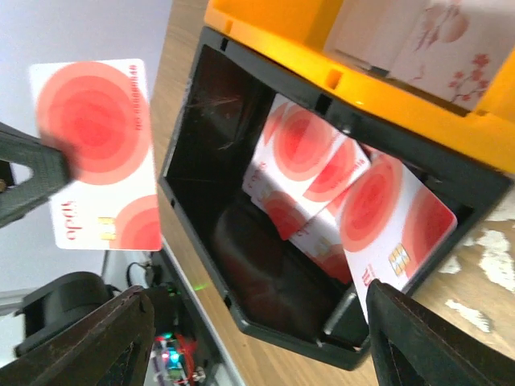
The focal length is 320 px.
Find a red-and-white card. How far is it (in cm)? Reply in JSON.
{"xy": [92, 104], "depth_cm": 13.4}
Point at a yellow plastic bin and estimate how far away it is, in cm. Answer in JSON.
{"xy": [288, 31], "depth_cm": 21.6}
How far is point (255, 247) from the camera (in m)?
0.21
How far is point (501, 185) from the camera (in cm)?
11.1
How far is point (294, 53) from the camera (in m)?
0.13
